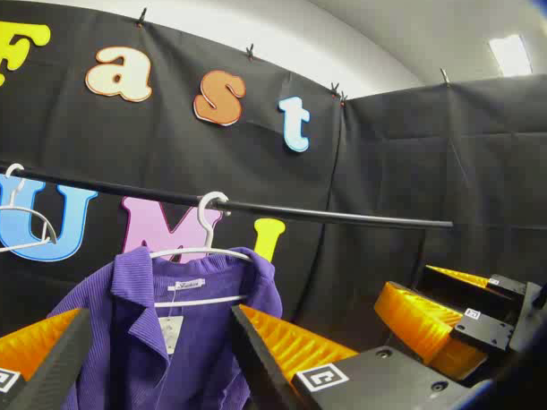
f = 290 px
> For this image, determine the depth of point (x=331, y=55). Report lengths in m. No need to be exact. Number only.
1.67
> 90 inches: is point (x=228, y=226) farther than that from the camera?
nope
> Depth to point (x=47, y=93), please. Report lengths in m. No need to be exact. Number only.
0.61
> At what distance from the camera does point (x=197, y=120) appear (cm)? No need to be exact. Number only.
92
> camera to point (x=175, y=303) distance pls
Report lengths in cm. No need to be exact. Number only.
36
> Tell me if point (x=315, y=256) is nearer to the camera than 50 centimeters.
nope
